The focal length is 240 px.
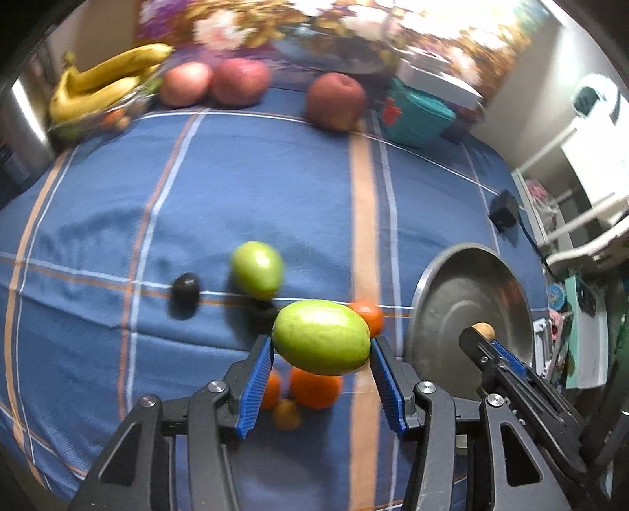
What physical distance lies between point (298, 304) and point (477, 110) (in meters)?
0.426

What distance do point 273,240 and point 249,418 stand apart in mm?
156

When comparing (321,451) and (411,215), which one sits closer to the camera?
(321,451)

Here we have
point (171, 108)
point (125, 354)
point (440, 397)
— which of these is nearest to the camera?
point (440, 397)

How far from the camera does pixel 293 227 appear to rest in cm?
21.2

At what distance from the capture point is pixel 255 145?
230 mm

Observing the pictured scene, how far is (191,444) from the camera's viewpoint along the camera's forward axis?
0.153 feet

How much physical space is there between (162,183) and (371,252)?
221mm

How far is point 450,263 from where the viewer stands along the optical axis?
22.6 cm

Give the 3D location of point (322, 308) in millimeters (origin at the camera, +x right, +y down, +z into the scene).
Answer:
(2, 15, 113)

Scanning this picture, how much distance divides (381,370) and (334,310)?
0.117 feet

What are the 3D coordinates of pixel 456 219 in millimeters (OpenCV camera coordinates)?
(183, -76, 277)

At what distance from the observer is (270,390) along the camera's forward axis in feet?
0.479

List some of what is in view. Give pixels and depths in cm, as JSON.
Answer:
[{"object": "small brown fruit", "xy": [287, 415], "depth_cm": 15.2}, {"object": "large green fruit", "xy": [321, 337], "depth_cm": 10.5}, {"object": "steel bowl", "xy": [472, 275], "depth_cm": 25.0}, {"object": "blue plaid cloth", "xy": [236, 189], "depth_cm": 21.0}, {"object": "black adapter", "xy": [503, 210], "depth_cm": 27.8}, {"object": "dark fruit", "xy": [185, 291], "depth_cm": 16.1}]

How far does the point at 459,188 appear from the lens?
0.302 meters

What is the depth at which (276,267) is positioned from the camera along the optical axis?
16.3 cm

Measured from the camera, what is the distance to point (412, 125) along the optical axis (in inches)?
10.19

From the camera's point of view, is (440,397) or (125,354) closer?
(440,397)
